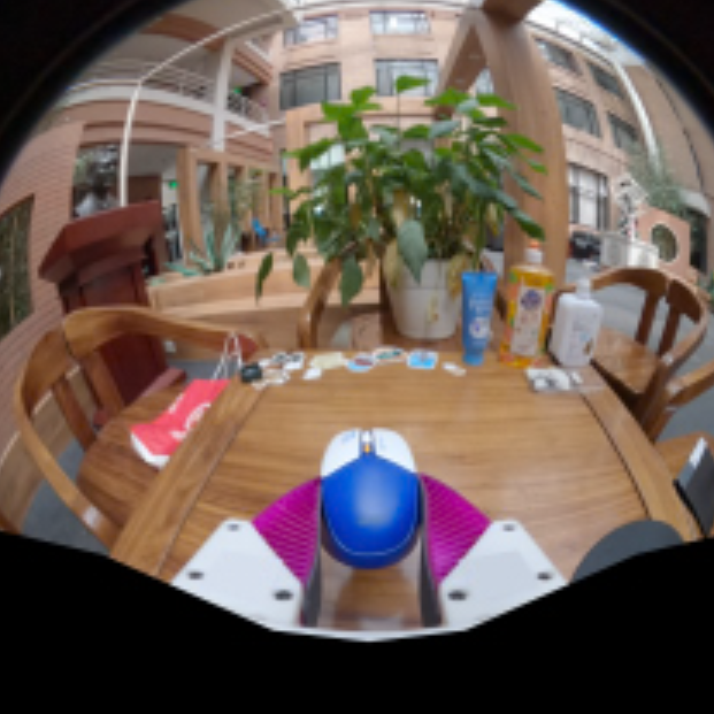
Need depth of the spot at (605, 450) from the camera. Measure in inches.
Its depth is about 10.9 in.
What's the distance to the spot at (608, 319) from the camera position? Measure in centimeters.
It's roughly 239.2 cm from the lens.
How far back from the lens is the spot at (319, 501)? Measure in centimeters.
Around 11.9 cm.
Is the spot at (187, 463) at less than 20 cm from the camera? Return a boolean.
false
